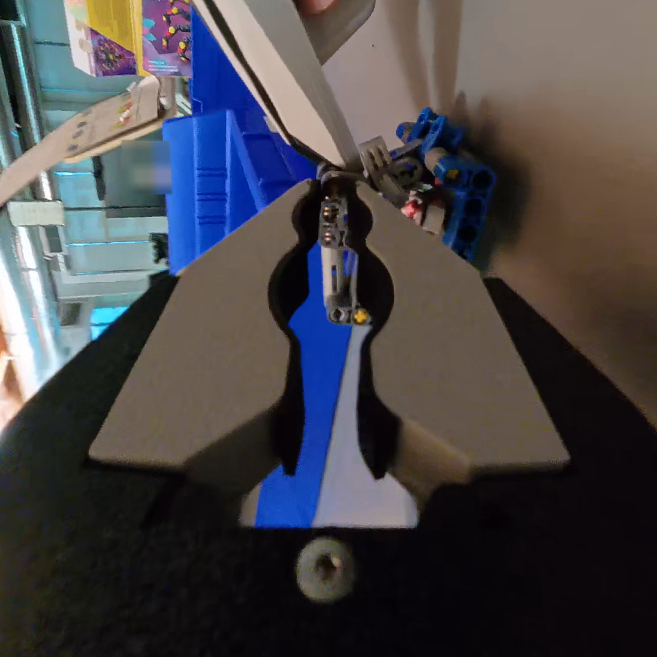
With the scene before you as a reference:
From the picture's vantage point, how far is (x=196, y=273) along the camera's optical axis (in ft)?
0.32

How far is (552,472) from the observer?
0.223ft

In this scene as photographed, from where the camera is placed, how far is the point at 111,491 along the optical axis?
0.216 ft

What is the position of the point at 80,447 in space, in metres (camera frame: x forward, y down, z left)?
(0.070, 0.015, 0.034)

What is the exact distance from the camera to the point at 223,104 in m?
0.50

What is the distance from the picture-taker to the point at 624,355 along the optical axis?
112 mm

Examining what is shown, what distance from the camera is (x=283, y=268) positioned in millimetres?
99

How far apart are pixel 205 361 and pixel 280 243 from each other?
35mm

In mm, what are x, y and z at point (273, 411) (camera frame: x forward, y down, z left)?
(74, 11, 8)

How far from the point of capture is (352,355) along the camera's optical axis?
294 mm

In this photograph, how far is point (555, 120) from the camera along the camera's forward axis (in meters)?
0.12

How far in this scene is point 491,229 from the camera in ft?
0.49

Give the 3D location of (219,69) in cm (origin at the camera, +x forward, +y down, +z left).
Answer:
(46.4, -27.4, 11.5)
